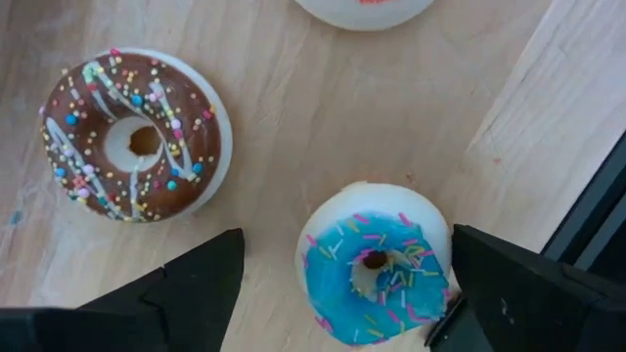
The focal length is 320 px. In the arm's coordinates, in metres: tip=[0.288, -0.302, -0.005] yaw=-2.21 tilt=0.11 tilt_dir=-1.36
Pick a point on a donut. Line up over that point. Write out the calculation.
Donut: at (138, 133)
Where the gripper would land: (344, 234)
Error right in the picture ~ -0.063 m
Error up in the picture ~ 0.036 m
Picture right, in the arm's axes = (cos(yaw), sin(yaw)) = (cos(-2.21), sin(-2.21)) = (-0.597, -0.803)
Picture up, in the arm's axes = (-sin(yaw), cos(yaw)) = (0.803, -0.597)
Move = error right * picture right + error up * picture up = -0.063 * (-0.597, -0.803) + 0.036 * (0.803, -0.597) = (0.067, 0.029) m
Target = tip + move = (0.288, -0.302) + (0.067, 0.029) = (0.355, -0.273) m
Length of the move = sqrt(0.067**2 + 0.029**2) = 0.073 m
Already lined up (within 0.02 m)? 0.073 >= 0.02, so no
